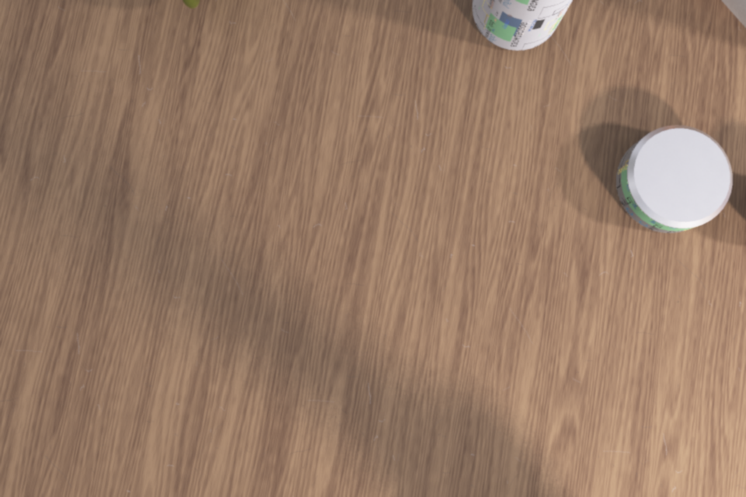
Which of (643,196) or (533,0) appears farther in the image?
(643,196)

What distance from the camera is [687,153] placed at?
57.6 centimetres

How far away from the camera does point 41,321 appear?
59.1 centimetres

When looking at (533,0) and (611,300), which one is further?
(611,300)

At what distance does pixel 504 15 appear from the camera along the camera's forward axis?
565 mm

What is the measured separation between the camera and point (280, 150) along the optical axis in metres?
0.611

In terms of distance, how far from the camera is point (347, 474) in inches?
22.69

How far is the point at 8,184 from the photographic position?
1.989 ft

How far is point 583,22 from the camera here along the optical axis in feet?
2.055

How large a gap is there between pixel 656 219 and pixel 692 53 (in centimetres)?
16.4

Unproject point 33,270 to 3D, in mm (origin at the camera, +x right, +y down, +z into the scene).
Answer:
(-283, 18, 597)

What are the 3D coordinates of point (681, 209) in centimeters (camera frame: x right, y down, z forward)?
(24.6, -3.1, 57.0)

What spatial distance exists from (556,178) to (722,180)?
129 mm

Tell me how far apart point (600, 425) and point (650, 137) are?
23.8 centimetres

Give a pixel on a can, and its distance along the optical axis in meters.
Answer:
[674, 179], 0.573 meters

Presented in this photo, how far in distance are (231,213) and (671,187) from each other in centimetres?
36.0

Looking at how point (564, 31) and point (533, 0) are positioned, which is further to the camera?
point (564, 31)

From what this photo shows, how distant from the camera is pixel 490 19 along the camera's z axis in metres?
0.585
